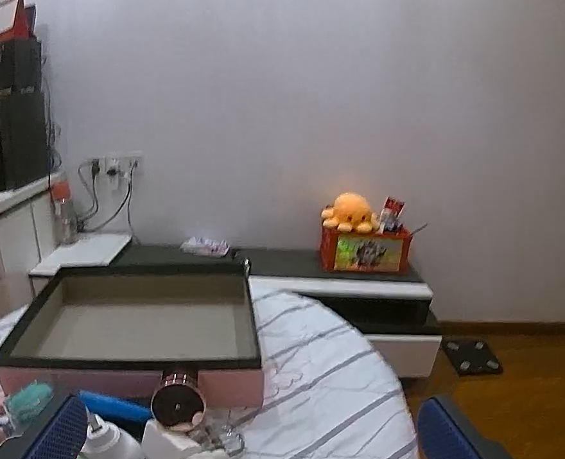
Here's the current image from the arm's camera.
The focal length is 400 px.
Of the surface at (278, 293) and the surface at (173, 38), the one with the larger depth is the surface at (173, 38).
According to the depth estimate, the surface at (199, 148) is 1.52 m from the camera.
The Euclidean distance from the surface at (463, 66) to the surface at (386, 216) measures 0.75 m.
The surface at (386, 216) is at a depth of 1.56 m.
